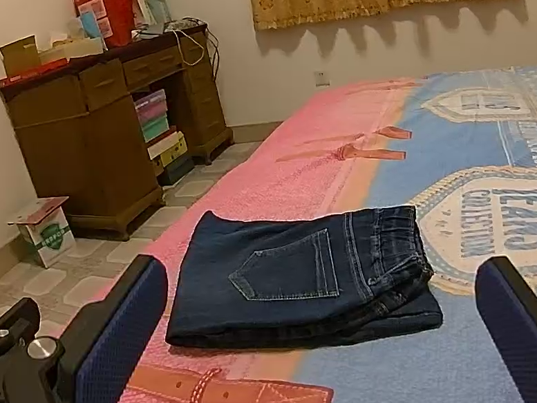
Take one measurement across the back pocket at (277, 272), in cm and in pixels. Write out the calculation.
Real size ≈ 13.0 cm
Edge pixels: (231, 281), (333, 262)
Size in the image = √((333 - 231)² + (281 - 262)²) = 104 px
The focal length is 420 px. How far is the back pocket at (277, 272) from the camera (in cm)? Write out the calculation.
Depth = focal length × real size / size in the image = 420 × 13.0 / 104 = 52.5 cm
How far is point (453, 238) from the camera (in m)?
0.568
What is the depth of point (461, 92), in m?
1.206
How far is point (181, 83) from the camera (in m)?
2.253
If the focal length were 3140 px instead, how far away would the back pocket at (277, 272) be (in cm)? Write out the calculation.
Depth = focal length × real size / size in the image = 3140 × 13.0 / 104 = 392.5 cm
